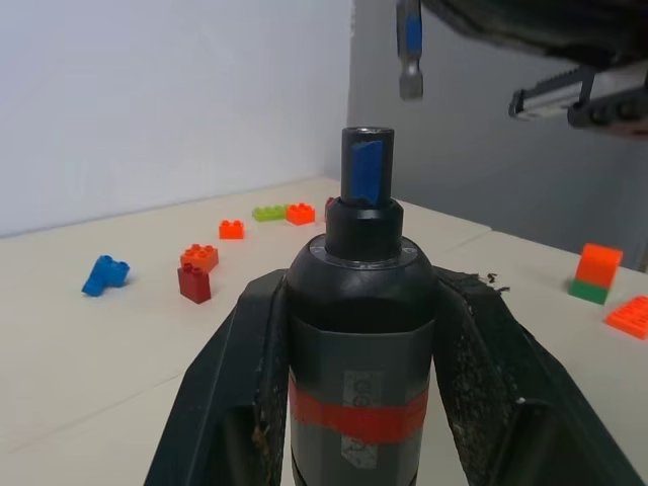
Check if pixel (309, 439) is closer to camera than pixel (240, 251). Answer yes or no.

yes

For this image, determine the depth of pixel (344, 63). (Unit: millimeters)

819

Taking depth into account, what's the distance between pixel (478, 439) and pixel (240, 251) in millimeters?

444

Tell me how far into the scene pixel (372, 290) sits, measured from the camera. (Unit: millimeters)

76

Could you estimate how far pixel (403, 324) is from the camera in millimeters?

77

